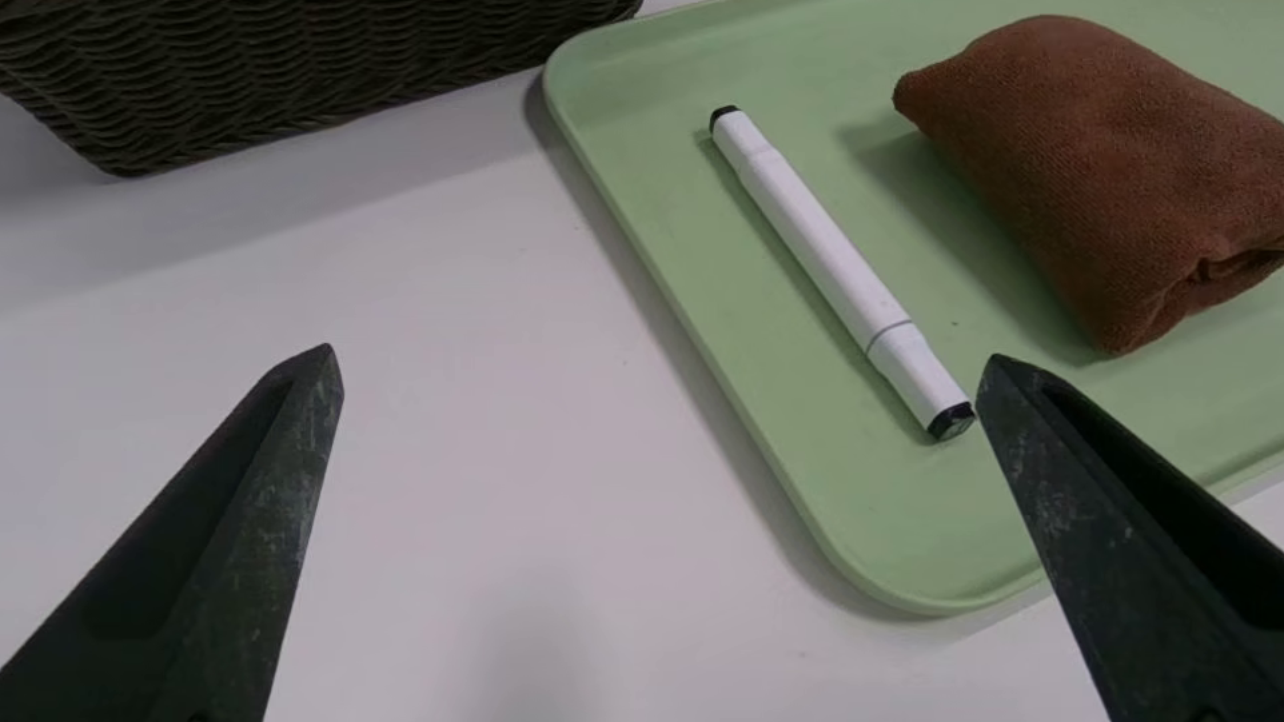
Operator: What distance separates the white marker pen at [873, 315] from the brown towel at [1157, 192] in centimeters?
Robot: 8.9
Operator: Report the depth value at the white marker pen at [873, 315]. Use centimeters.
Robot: 27.0
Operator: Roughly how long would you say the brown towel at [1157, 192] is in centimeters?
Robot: 11.6
